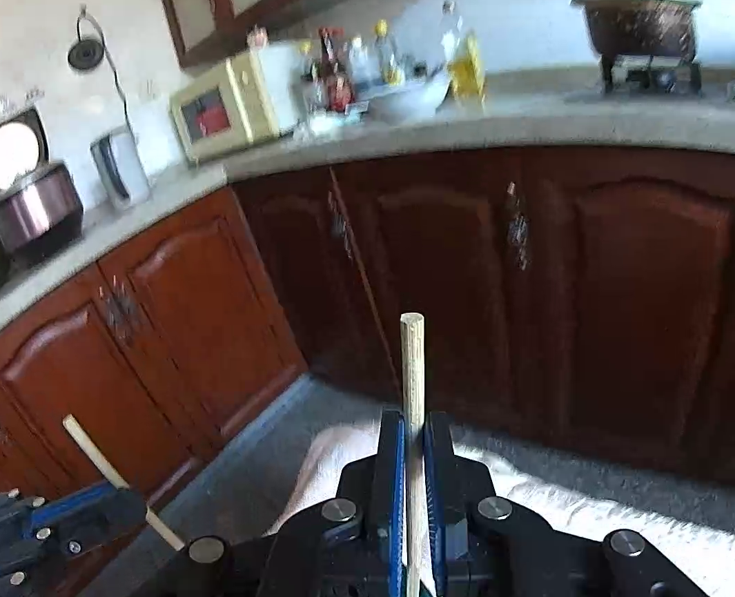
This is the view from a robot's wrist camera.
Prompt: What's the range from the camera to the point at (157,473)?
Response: 1.022 metres

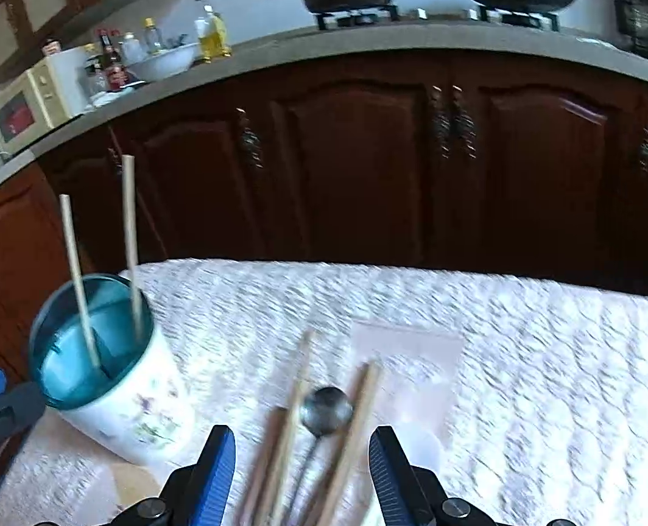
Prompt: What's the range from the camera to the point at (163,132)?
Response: 0.827 metres

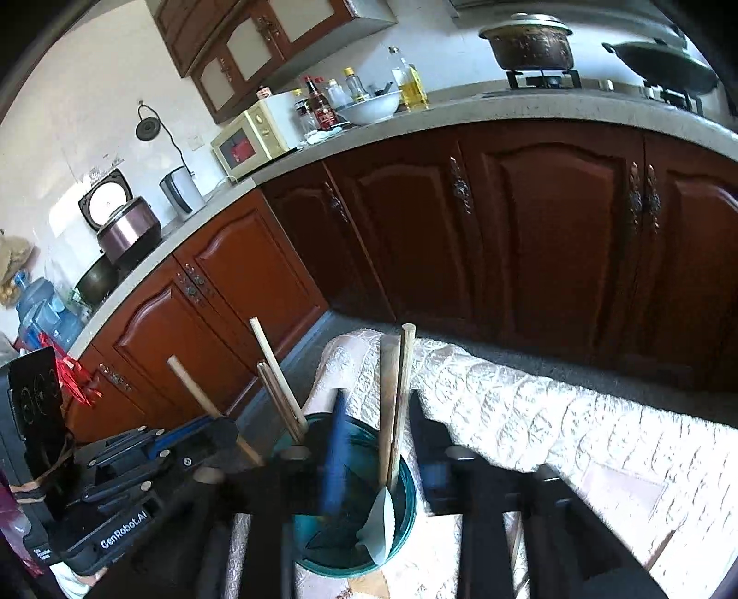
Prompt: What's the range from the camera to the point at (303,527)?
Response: 0.191 metres

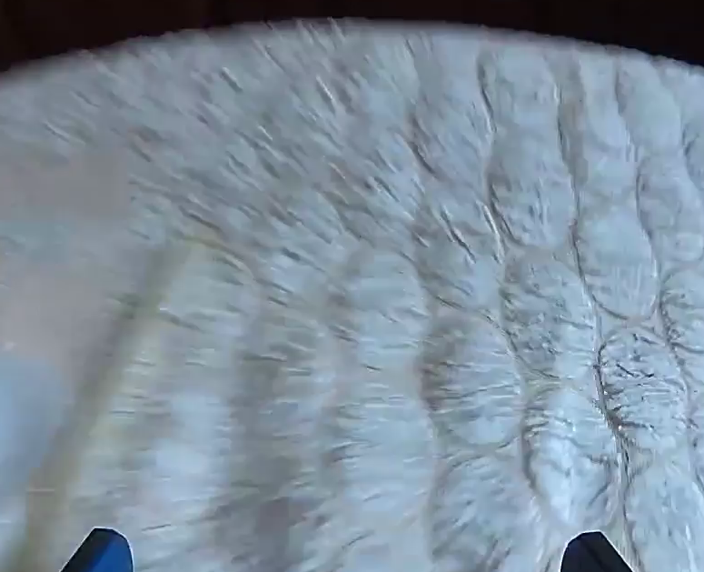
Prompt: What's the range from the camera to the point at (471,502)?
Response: 0.137 metres

